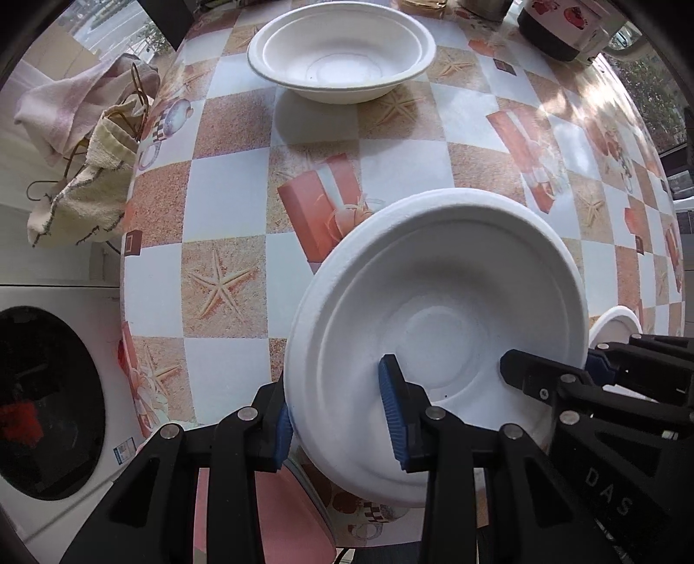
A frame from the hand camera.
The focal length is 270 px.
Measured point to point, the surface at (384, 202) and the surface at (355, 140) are 51 mm apart.
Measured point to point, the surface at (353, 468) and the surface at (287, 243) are 131 mm apart.
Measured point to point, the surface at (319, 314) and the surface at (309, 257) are 81 mm apart.
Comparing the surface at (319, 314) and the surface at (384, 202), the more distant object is the surface at (384, 202).
